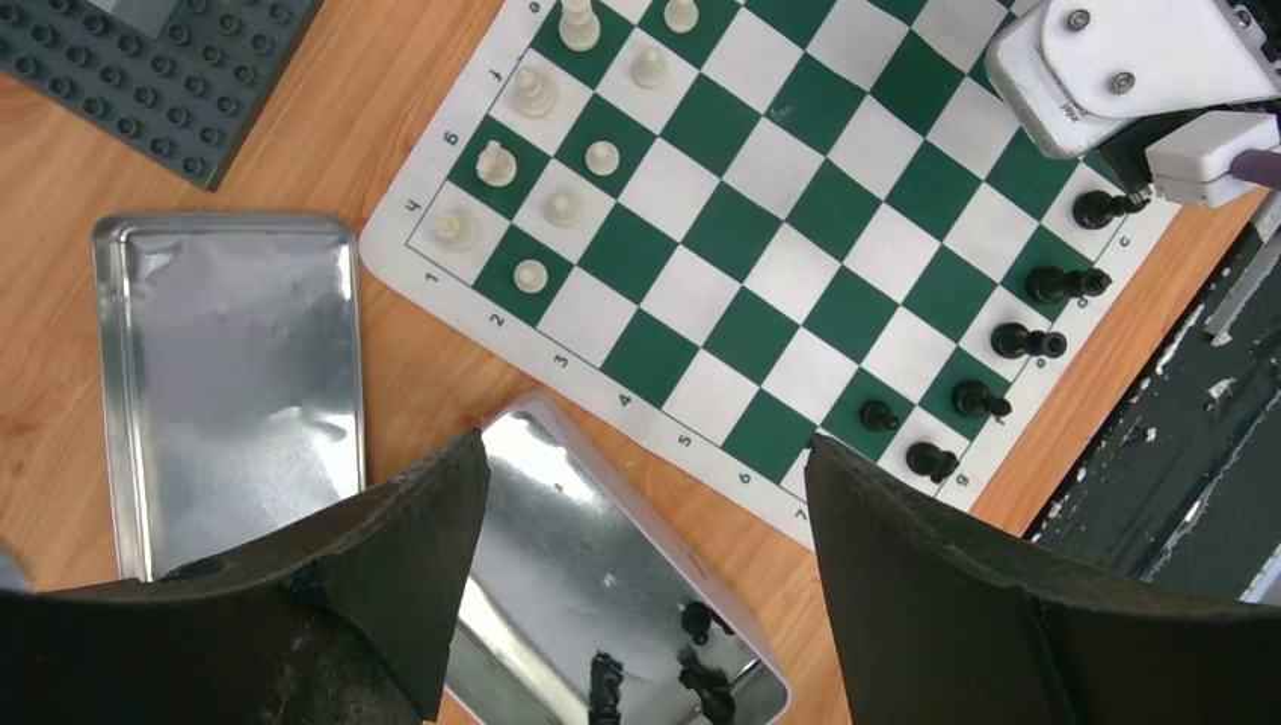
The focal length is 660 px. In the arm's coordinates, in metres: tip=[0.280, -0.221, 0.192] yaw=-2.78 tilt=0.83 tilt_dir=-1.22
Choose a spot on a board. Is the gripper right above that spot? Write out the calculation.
Board: pixel (821, 225)
Going straight down, the gripper lands at: (642, 380)
Offset right in the image ≈ 0.088 m
Offset up in the image ≈ 0.078 m
Image right, in the arm's axes = (cos(yaw), sin(yaw)) = (cos(-2.78), sin(-2.78)) = (-0.935, -0.354)
Image up, in the arm's axes = (-sin(yaw), cos(yaw)) = (0.354, -0.935)
Move = offset right × image right + offset up × image up = 0.088 × (-0.935, -0.354) + 0.078 × (0.354, -0.935) = (-0.055, -0.104) m
Goal = tip + move = (0.280, -0.221) + (-0.055, -0.104) = (0.225, -0.325) m
Length of the move = √((-0.055)² + (-0.104)²) = 0.118 m
Lined up (within 0.02 m)? 0.118 ≥ 0.02, so no
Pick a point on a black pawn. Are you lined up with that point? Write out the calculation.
Black pawn: pixel (1015, 340)
Going straight down, the gripper lands at: (642, 380)
Offset right in the image ≈ 0.187 m
Offset up in the image ≈ 0.021 m
Image right, in the arm's axes = (cos(yaw), sin(yaw)) = (cos(-2.78), sin(-2.78)) = (-0.935, -0.354)
Image up, in the arm's axes = (-sin(yaw), cos(yaw)) = (0.354, -0.935)
Move = offset right × image right + offset up × image up = 0.187 × (-0.935, -0.354) + 0.021 × (0.354, -0.935) = (-0.167, -0.086) m
Goal = tip + move = (0.280, -0.221) + (-0.167, -0.086) = (0.113, -0.307) m
Length of the move = √((-0.167)² + (-0.086)²) = 0.188 m
Lined up (within 0.02 m)? 0.188 ≥ 0.02, so no
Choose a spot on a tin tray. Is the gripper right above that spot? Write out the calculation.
Tin tray: pixel (228, 320)
Going straight down, the gripper lands at: (642, 380)
Offset right in the image ≈ -0.201 m
Offset up in the image ≈ 0.028 m
Image right, in the arm's axes = (cos(yaw), sin(yaw)) = (cos(-2.78), sin(-2.78)) = (-0.935, -0.354)
Image up, in the arm's axes = (-sin(yaw), cos(yaw)) = (0.354, -0.935)
Move = offset right × image right + offset up × image up = -0.201 × (-0.935, -0.354) + 0.028 × (0.354, -0.935) = (0.198, 0.045) m
Goal = tip + move = (0.280, -0.221) + (0.198, 0.045) = (0.478, -0.176) m
Length of the move = √(0.198² + 0.045²) = 0.203 m
Lined up (within 0.02 m)? 0.203 ≥ 0.02, so no
